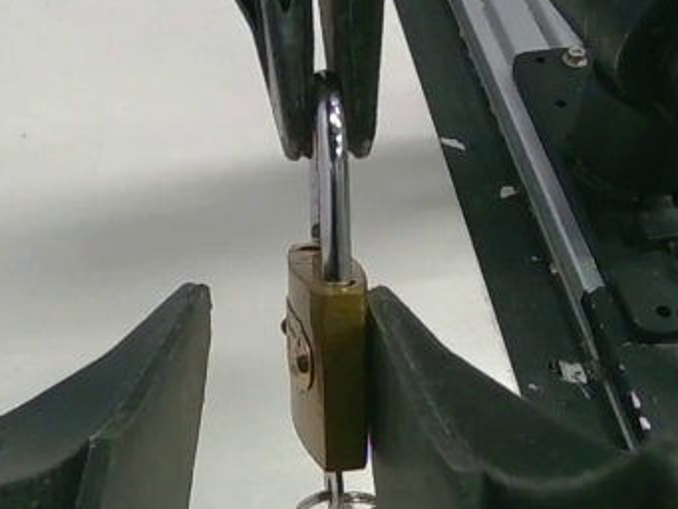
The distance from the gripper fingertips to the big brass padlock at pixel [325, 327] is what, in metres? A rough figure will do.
0.03 metres, roughly.
